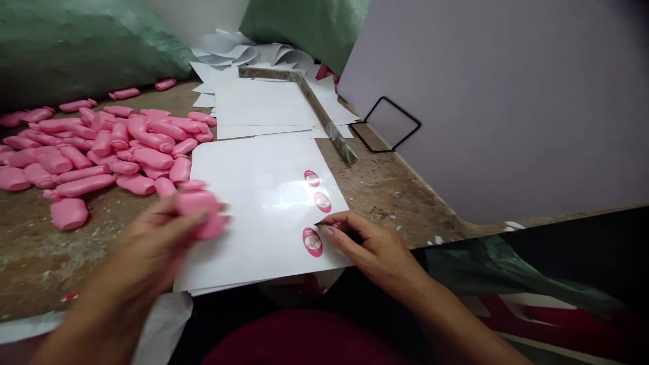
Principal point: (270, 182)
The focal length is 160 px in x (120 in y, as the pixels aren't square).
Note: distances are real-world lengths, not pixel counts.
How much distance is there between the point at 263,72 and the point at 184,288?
77.7 cm

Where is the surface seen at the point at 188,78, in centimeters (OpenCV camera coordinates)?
(-29.8, -50.0, 57.4)

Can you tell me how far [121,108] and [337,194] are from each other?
2.031 ft

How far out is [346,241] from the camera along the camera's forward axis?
181 millimetres

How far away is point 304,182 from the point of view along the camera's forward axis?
0.933 feet

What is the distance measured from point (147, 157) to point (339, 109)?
0.524 meters

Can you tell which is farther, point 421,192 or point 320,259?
point 421,192

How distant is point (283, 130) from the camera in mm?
406

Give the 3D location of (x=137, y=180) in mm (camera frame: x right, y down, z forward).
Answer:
(-241, -4, 287)

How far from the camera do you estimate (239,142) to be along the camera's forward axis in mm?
372

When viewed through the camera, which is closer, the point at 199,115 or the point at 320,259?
the point at 320,259

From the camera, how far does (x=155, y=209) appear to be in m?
0.153

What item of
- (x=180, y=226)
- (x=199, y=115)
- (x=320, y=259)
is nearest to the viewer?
(x=180, y=226)

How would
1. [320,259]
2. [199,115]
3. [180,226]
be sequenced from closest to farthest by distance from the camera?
1. [180,226]
2. [320,259]
3. [199,115]

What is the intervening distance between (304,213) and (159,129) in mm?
372

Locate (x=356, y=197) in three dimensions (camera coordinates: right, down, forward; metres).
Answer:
(0.156, 0.037, 0.287)

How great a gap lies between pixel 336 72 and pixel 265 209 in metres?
0.624

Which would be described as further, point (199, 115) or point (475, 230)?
point (199, 115)

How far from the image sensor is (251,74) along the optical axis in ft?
1.812

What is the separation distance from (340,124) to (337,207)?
1.064 feet

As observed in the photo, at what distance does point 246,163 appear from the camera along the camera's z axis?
1.036ft

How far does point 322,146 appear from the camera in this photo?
373mm

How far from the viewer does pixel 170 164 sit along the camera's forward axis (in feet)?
0.993
